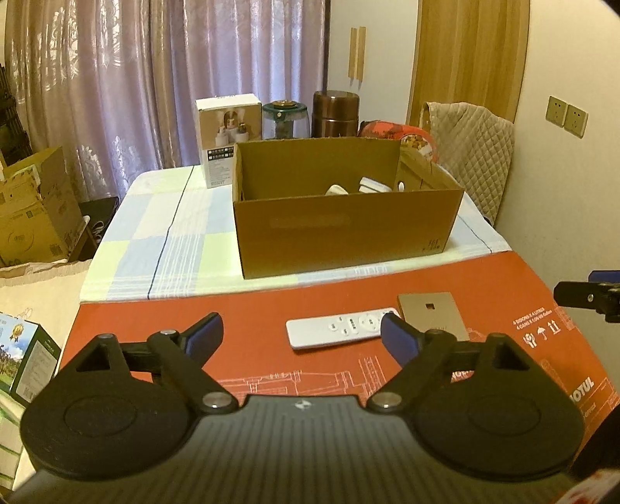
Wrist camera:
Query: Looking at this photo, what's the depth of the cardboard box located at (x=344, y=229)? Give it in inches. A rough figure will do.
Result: 15
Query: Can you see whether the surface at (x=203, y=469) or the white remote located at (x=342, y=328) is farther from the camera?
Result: white remote located at (x=342, y=328)
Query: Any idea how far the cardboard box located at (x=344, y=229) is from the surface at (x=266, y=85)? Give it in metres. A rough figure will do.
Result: 1.21
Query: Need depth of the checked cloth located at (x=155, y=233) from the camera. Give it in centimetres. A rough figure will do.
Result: 48
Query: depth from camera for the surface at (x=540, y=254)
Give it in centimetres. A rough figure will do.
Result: 77
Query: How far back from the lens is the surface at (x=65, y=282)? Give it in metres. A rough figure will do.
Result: 0.70
